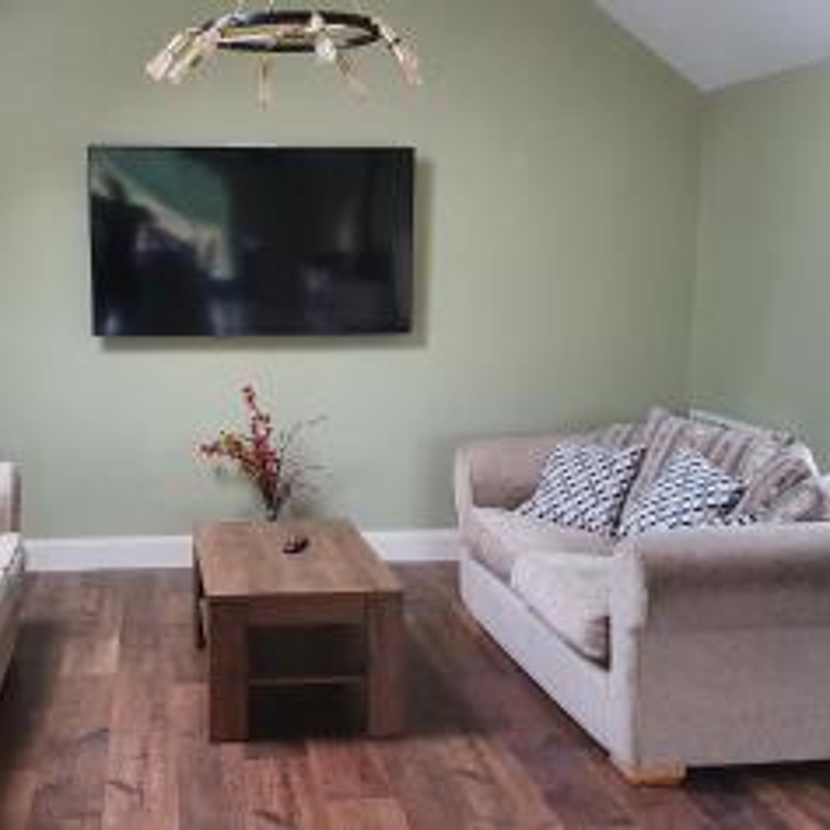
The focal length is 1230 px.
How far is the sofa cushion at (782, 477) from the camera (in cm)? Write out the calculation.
Endpoints: (736, 509), (813, 455)
True size ≈ 29.2 cm
Apparent size = √((813 - 736)² + (509 - 455)²) = 94 px
Depth = focal length × true size / apparent size = 1230 × 29.2 / 94 = 382.1 cm
